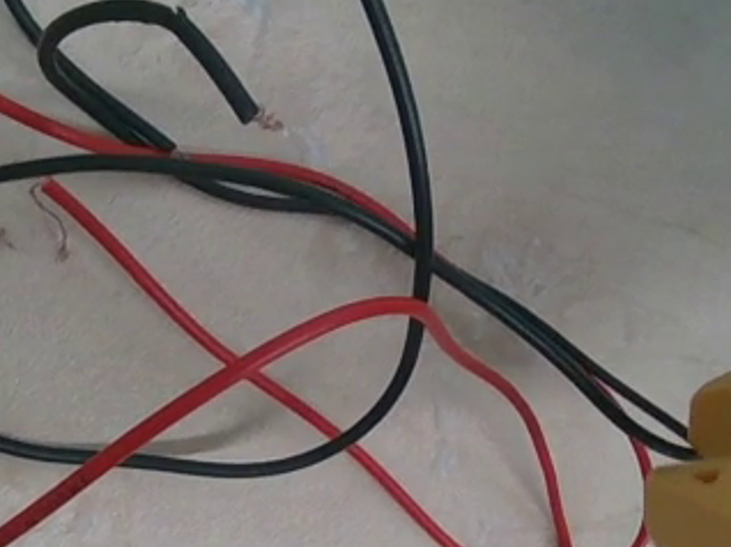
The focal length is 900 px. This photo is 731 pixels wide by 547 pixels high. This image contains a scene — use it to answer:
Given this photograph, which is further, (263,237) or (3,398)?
(263,237)

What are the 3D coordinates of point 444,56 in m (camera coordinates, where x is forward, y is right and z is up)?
(0.259, 0.021, 0.060)

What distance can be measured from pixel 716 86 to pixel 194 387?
238mm

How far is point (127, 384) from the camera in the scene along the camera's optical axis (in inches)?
7.34

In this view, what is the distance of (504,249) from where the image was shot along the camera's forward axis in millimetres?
263

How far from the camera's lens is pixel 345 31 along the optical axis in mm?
238

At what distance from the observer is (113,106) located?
0.628 ft

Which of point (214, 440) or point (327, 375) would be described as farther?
point (327, 375)

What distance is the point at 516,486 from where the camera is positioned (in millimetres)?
254

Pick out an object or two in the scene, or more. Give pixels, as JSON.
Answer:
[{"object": "cables", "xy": [235, 180]}]

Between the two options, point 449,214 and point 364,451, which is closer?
point 364,451

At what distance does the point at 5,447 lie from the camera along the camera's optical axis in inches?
6.59

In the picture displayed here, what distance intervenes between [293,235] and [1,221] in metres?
0.07

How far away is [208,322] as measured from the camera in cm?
20.1

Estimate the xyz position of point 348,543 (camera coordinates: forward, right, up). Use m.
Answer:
(0.216, -0.004, -0.066)

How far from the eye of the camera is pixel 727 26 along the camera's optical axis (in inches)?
13.87

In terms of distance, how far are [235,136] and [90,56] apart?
0.04m

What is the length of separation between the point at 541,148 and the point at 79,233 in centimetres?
14.9
